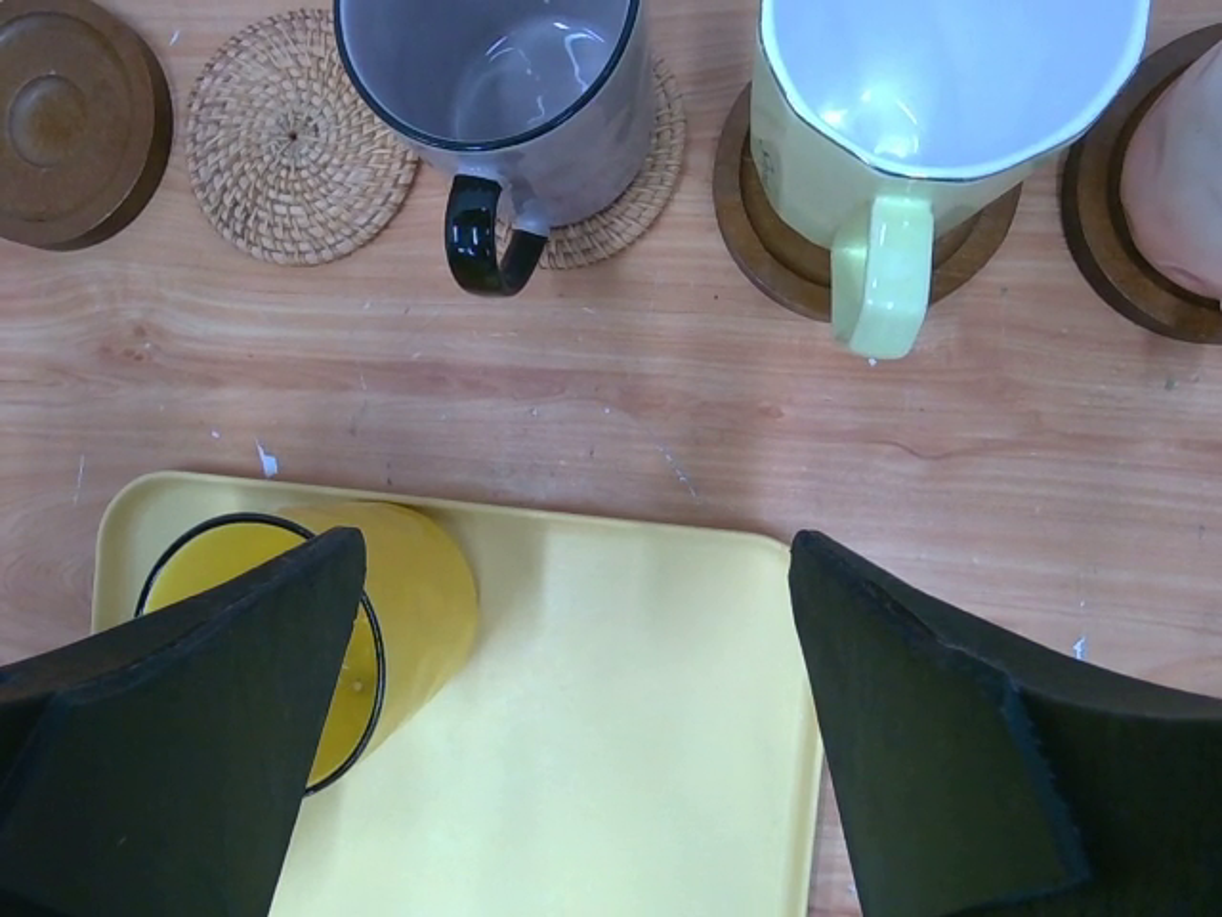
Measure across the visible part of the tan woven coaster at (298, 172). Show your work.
Actual span ≈ 10.8 cm
Opposite edges: (226, 42), (351, 253)
Span in the image = √((351 − 226)² + (253 − 42)²) = 245 px
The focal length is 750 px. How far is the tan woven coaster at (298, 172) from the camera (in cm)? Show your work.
Depth = focal length × actual span / span in the image = 750 × 10.8 / 245 = 33.1 cm
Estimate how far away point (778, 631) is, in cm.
28.6
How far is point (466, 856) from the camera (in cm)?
30.4
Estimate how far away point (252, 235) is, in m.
0.312
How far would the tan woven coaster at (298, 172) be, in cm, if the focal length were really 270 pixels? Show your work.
Depth = focal length × actual span / span in the image = 270 × 10.8 / 245 = 11.9 cm
